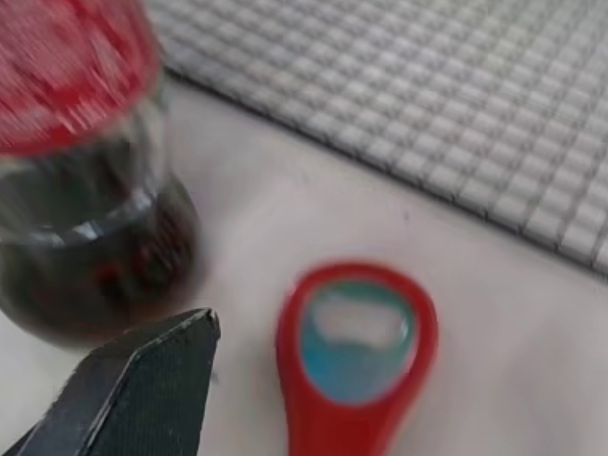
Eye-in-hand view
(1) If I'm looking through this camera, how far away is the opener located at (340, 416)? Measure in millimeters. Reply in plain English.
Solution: The range from the camera to the opener located at (340, 416) is 158 mm.
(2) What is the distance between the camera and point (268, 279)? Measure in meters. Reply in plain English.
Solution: The depth of point (268, 279) is 0.191 m.
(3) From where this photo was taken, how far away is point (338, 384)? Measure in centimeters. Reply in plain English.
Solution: Point (338, 384) lies at roughly 16.4 cm from the camera.
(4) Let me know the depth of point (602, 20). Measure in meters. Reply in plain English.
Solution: In this image, the depth of point (602, 20) is roughly 0.288 m.
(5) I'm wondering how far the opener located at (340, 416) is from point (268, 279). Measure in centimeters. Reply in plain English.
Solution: A straight line from point (268, 279) to the opener located at (340, 416) would be 5.0 cm long.
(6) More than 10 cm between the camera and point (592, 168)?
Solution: Yep
